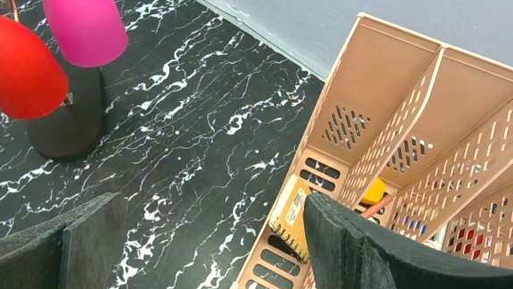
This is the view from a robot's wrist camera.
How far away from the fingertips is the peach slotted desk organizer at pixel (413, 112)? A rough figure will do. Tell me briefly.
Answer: 0.25m away.
